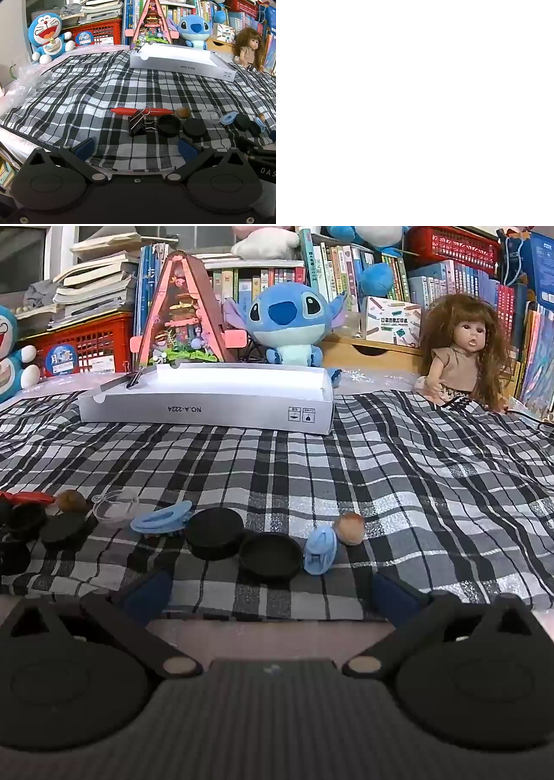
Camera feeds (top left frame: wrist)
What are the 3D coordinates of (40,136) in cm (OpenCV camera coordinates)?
(-14.1, 4.2, 14.6)

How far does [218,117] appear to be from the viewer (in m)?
0.182

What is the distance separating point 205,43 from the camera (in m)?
0.451

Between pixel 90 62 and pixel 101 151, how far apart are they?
1.020ft

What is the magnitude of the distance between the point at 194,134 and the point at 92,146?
0.404 ft

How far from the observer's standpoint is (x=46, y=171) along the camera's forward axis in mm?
52

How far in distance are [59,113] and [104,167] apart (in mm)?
125

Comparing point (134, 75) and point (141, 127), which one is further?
point (134, 75)

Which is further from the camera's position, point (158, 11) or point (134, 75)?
point (158, 11)

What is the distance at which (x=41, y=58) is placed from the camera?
408mm

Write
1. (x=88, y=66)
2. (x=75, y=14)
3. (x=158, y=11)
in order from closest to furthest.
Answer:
(x=88, y=66), (x=158, y=11), (x=75, y=14)

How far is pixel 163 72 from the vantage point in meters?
0.306

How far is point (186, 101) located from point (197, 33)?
1.248 feet

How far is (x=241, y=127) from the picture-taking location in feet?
0.508

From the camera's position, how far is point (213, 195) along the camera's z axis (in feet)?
0.127

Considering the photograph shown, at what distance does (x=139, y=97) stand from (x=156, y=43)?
13.99 inches

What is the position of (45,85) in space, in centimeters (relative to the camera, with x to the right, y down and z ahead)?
(-23.5, -5.9, 26.7)

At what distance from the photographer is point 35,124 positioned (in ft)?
0.532

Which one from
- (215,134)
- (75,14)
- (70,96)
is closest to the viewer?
(215,134)

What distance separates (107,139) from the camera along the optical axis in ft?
0.512

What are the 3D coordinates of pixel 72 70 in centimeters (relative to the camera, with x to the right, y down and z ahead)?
(-18.8, -11.0, 32.7)

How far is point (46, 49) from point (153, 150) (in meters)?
0.595

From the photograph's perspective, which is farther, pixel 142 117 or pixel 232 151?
pixel 142 117
